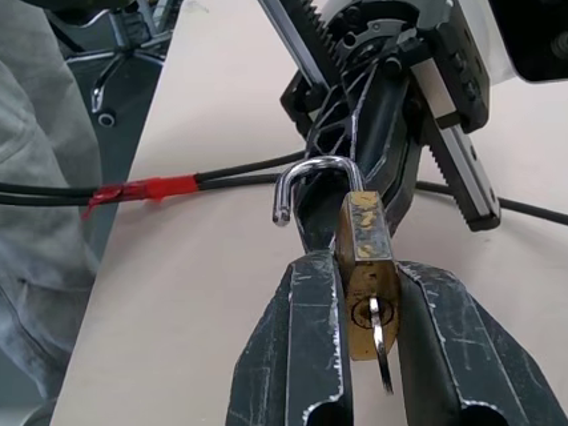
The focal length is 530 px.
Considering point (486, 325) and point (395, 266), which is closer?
point (486, 325)

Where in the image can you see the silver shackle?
(319, 172)

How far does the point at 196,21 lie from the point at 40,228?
29.2cm

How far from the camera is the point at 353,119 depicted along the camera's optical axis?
0.486 feet

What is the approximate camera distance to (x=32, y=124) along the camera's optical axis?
23.00 inches

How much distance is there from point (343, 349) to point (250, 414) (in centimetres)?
1.4

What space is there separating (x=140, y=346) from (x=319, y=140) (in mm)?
149

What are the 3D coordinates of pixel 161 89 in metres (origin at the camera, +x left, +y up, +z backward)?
(0.095, 0.096, -0.430)

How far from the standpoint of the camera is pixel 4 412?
33.0 cm

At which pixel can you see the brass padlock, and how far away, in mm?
(365, 249), 93 mm

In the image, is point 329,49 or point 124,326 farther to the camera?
point 124,326

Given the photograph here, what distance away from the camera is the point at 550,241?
10.78 inches

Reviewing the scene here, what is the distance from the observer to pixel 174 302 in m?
0.27

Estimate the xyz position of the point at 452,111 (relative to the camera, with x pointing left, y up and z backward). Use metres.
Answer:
(-0.051, 0.031, -0.157)

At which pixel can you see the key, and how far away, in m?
(377,317), 0.091 m

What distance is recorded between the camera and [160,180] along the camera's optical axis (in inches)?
12.70

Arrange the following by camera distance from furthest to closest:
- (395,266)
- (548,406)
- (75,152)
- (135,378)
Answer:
(75,152) → (135,378) → (395,266) → (548,406)

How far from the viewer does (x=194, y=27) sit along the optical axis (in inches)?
20.25

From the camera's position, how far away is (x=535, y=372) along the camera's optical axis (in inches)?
2.51

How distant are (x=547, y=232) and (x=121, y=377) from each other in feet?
0.76
